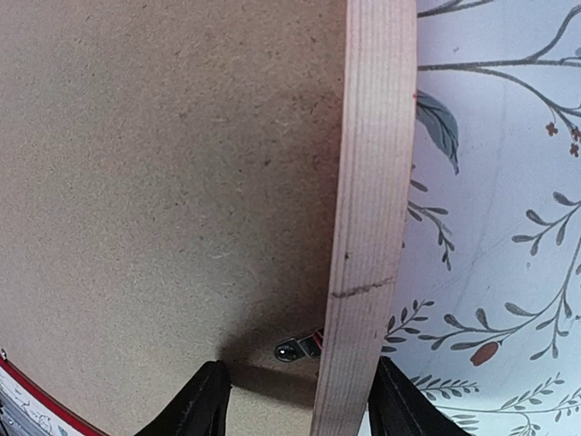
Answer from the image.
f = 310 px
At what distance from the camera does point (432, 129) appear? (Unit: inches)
3.0 inches
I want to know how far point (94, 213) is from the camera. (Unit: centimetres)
10.4 centimetres
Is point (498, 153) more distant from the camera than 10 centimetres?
no
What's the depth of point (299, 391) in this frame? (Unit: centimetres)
10.1 centimetres
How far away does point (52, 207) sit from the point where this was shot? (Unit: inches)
4.3 inches
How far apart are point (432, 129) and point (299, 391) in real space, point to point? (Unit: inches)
3.8 inches
